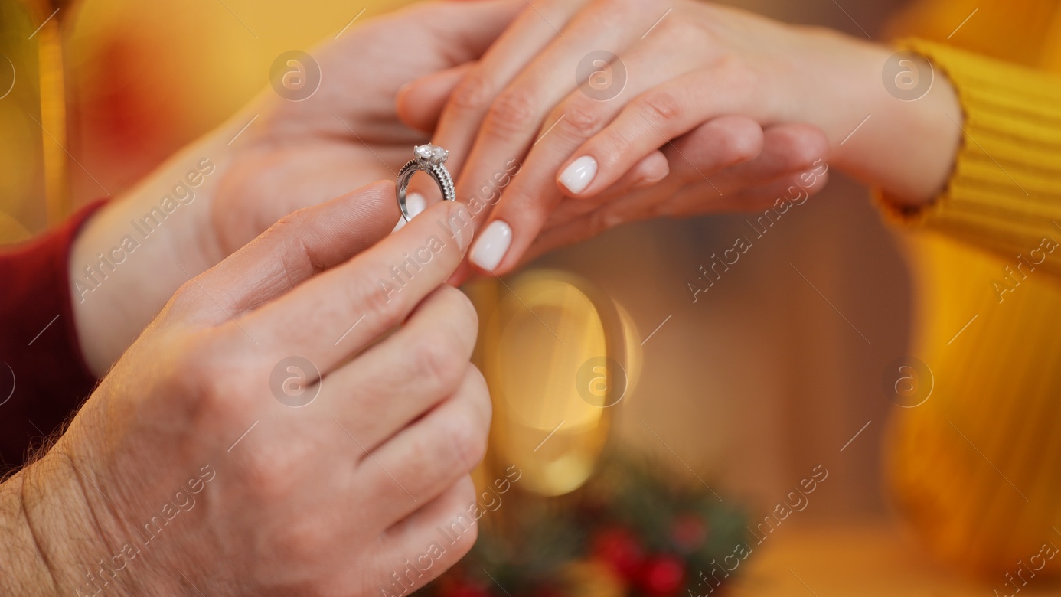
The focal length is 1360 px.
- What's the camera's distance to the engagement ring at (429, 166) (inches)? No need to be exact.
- It's 15 in away.
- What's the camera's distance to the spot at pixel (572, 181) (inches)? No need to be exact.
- It's 16 in away.
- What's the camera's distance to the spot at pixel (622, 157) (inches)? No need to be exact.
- It's 16 in away.
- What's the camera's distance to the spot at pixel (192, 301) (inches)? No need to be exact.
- It's 13 in away.
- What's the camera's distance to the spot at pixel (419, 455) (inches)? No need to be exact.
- It's 12 in away.
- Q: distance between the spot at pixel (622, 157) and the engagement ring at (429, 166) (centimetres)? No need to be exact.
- approx 7 cm
